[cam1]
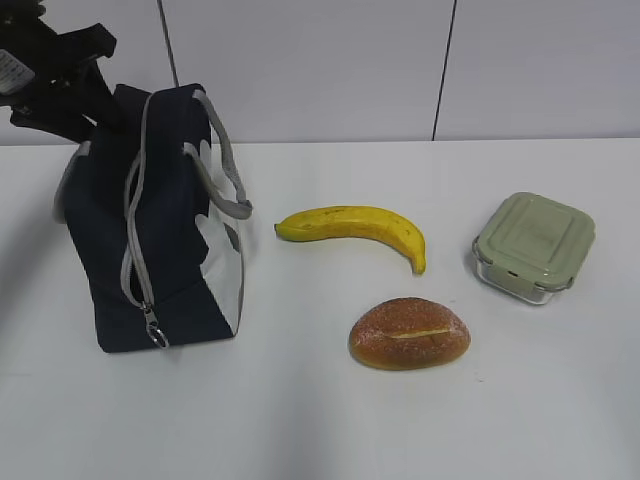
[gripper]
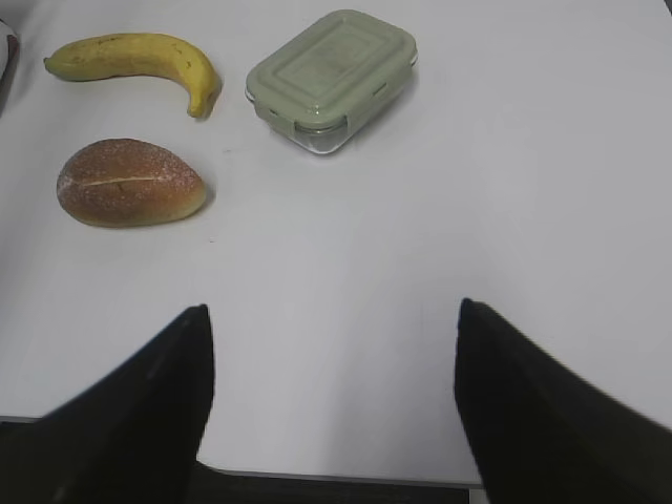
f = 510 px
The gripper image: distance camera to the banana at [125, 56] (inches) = 20.2
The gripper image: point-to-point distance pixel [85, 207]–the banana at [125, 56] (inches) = 7.9
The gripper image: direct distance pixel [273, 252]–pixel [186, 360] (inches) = 11.8
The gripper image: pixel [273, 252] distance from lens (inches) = 15.7
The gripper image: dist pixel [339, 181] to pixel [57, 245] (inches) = 9.2
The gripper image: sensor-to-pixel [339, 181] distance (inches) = 17.1
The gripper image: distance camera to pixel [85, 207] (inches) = 15.2
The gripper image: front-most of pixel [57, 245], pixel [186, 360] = pixel [186, 360]
